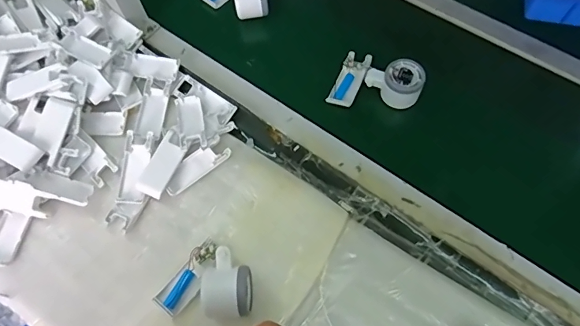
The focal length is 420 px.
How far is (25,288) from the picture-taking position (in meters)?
0.552

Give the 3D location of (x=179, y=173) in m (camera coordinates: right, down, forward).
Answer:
(-0.158, 0.015, 0.609)

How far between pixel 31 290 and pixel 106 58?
1.135 ft

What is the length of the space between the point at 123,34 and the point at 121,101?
13.0cm

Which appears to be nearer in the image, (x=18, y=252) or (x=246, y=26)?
(x=18, y=252)

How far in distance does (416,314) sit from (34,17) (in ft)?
2.465

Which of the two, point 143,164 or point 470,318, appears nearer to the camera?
point 470,318

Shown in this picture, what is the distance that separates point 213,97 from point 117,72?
0.155m

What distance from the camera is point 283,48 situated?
75.3cm

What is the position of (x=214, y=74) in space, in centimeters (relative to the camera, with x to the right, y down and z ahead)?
(-12.4, -14.6, 69.7)

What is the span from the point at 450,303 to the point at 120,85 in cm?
56.3

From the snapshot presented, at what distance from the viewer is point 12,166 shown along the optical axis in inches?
23.61

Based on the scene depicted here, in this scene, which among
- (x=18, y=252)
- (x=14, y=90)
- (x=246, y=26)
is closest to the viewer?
(x=18, y=252)

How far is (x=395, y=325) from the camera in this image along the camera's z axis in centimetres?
51.9

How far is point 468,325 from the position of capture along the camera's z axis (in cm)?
51.2

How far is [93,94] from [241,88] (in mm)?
221

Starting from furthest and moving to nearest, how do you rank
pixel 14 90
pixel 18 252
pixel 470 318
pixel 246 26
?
1. pixel 246 26
2. pixel 14 90
3. pixel 18 252
4. pixel 470 318

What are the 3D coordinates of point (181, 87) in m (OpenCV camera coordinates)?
(-0.172, -0.119, 0.669)

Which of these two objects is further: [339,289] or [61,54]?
[61,54]

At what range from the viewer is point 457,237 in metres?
0.559

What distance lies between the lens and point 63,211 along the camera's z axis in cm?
59.7

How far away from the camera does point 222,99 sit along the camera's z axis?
2.160ft

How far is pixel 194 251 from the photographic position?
549mm
